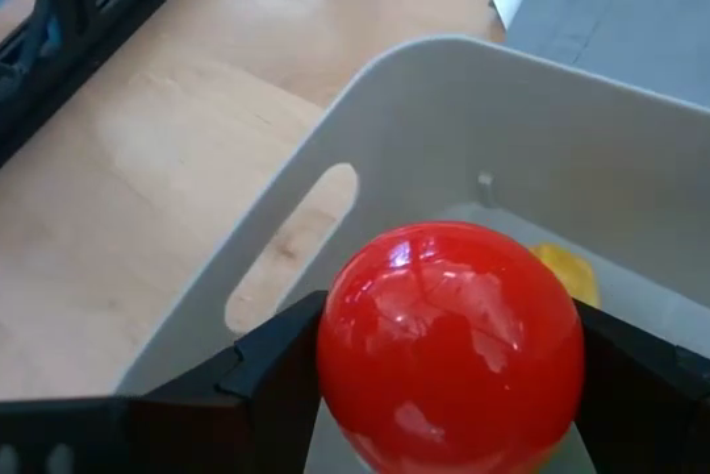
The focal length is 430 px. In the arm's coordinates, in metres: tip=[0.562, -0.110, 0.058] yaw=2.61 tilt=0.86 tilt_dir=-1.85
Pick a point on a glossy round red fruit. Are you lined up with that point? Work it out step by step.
Glossy round red fruit: pixel (449, 345)
Where the gripper would land if it went straight down: (445, 315)
Gap right in the picture ≈ 0.007 m
Gap up in the picture ≈ -0.017 m
Picture right, in the arm's axes = (cos(yaw), sin(yaw)) = (cos(2.61), sin(2.61)) = (-0.862, 0.507)
Picture up, in the arm's axes = (-sin(yaw), cos(yaw)) = (-0.507, -0.862)
Move = gap right × picture right + gap up × picture up = 0.007 × (-0.862, 0.507) + (-0.017) × (-0.507, -0.862) = (0.003, 0.018) m
Target = tip + move = (0.562, -0.110) + (0.003, 0.018) = (0.565, -0.092) m
Length of the move = √(0.003² + 0.018²) = 0.018 m
Lined up (within 0.02 m)? 0.018 < 0.02, so yes
